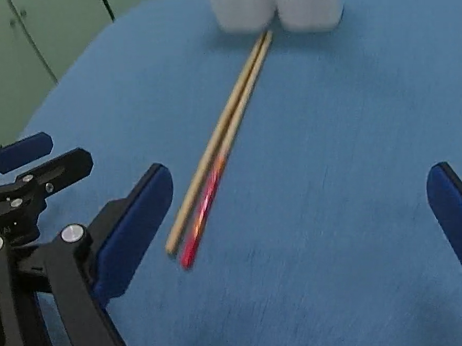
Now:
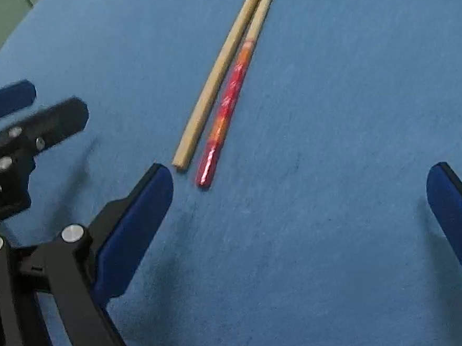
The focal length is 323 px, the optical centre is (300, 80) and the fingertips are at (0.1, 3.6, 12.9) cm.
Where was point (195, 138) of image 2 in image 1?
[181, 230]
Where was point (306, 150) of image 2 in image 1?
[271, 243]
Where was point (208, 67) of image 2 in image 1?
[193, 172]
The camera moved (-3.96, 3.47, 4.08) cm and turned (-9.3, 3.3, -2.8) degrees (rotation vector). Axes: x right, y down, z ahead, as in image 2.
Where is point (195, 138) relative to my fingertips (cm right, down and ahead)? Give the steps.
Same point in image 1: (181, 230)
Lens distortion: too large to triangulate
Depth by eye ≈ 14.5 cm
Right of the camera ≈ -5.0 cm
Down from the camera ≈ 2.8 cm
Offset = (right, down, depth) - fingertips = (-5.0, 2.8, 14.5) - (0.1, 3.6, 12.9) = (-5.1, -0.8, 1.6) cm
If I closed now, would that point be between the fingertips? no
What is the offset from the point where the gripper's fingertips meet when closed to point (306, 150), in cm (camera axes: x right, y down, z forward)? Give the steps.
Same point in image 1: (271, 243)
Lens distortion: too large to triangulate
Depth by eye ≈ 14.0 cm
Right of the camera = (x - centre x) · depth / focal length = (306 - 300) · 14.0 / 323 = 0.3 cm
Down from the camera = (y - centre y) · depth / focal length = (150 - 80) · 14.0 / 323 = 3.0 cm
Offset = (right, down, depth) - fingertips = (0.3, 3.0, 14.0) - (0.1, 3.6, 12.9) = (0.2, -0.6, 1.1) cm
If I closed now, would that point be between the fingertips? maybe
